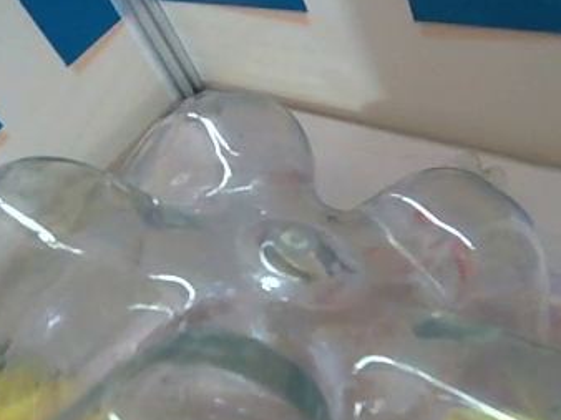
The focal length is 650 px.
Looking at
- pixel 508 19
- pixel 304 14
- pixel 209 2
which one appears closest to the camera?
pixel 508 19

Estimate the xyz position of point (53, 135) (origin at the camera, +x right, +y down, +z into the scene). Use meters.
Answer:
(-0.285, -0.094, 0.801)

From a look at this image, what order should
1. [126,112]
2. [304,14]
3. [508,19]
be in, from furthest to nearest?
[126,112] → [304,14] → [508,19]

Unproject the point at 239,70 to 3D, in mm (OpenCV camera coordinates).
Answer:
(-53, -178, 829)

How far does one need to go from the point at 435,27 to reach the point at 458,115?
0.102 metres

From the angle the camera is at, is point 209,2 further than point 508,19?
Yes

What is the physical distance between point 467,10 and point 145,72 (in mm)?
476

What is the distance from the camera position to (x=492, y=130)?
62.1 cm

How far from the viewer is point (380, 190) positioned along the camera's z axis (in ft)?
2.113

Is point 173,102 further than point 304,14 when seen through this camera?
Yes

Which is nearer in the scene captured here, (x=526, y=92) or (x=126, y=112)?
(x=526, y=92)

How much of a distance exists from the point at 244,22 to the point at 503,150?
12.47 inches

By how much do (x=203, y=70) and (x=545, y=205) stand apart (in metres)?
0.501

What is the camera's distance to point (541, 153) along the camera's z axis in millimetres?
603

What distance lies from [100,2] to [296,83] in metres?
0.268

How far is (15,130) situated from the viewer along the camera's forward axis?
762mm

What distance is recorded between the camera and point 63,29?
30.36 inches

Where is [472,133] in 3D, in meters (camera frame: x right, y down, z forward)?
(0.185, -0.074, 0.643)

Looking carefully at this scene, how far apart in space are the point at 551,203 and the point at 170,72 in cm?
53.2

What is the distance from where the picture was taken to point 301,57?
726 mm

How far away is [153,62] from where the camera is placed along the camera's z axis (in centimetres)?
87.5

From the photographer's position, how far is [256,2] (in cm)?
70.0

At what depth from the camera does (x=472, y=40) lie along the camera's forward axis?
1.826ft
